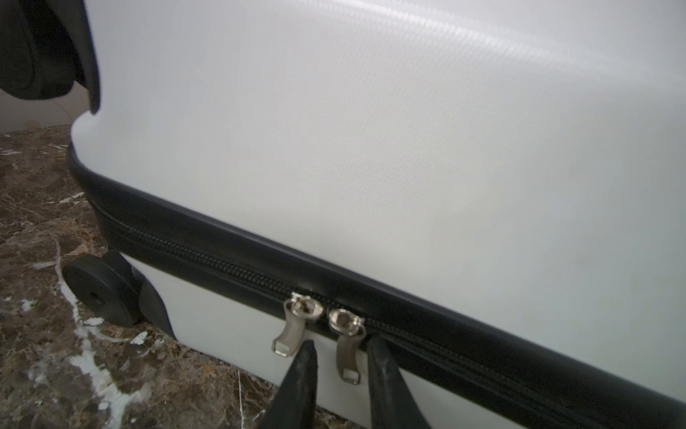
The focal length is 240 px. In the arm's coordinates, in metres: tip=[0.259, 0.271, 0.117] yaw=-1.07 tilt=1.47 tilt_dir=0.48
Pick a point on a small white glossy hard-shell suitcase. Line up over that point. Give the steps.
Small white glossy hard-shell suitcase: pixel (418, 164)
Where the gripper would land: (343, 350)
Error right in the picture: about 0.009 m
Error up in the picture: about 0.011 m
Picture right, in the arm's axes = (cos(yaw), sin(yaw)) = (cos(-1.07), sin(-1.07)) = (0.480, -0.877)
Picture up, in the arm's axes = (-sin(yaw), cos(yaw)) = (0.877, 0.480)
Move = error right * picture right + error up * picture up = 0.009 * (0.480, -0.877) + 0.011 * (0.877, 0.480) = (0.014, -0.003) m
Goal = tip + move = (0.259, 0.271) + (0.014, -0.003) = (0.273, 0.268) m
Length of the move = sqrt(0.014^2 + (-0.003)^2) = 0.014 m
Lined up before the move (within 0.02 m)? 0.014 < 0.02, so yes
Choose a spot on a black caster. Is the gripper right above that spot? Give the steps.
Black caster: pixel (101, 280)
Where the gripper would land: (343, 350)
Error right in the picture: about -0.158 m
Error up in the picture: about 0.060 m
Picture right, in the arm's axes = (cos(yaw), sin(yaw)) = (cos(-1.07), sin(-1.07)) = (0.480, -0.877)
Picture up, in the arm's axes = (-sin(yaw), cos(yaw)) = (0.877, 0.480)
Move = error right * picture right + error up * picture up = -0.158 * (0.480, -0.877) + 0.060 * (0.877, 0.480) = (-0.023, 0.167) m
Goal = tip + move = (0.259, 0.271) + (-0.023, 0.167) = (0.236, 0.438) m
Length of the move = sqrt((-0.023)^2 + 0.167^2) = 0.169 m
Lined up (within 0.02 m)? 0.169 >= 0.02, so no
